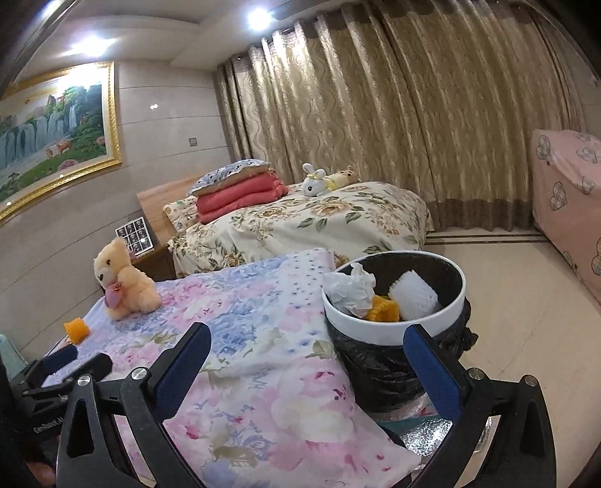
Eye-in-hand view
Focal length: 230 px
The scene depth at the spot at pixel column 339, row 398 is 19 cm.
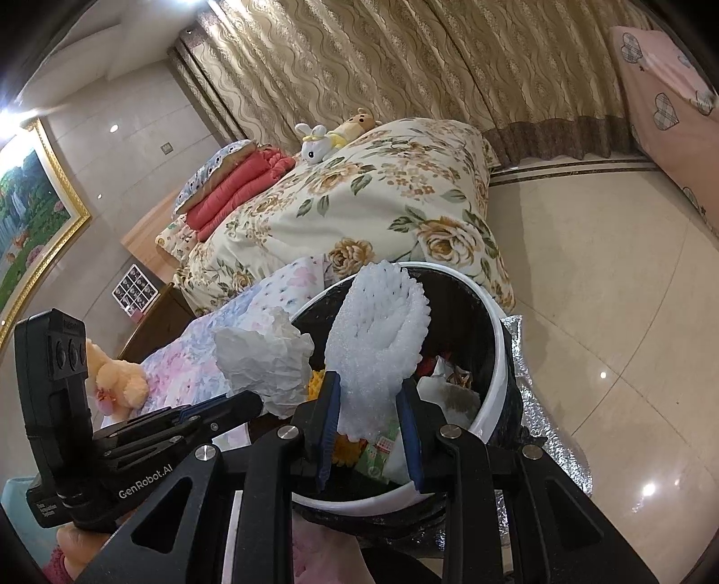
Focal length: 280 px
The scene depth at the spot at pixel column 269, row 295 is 41 cm.
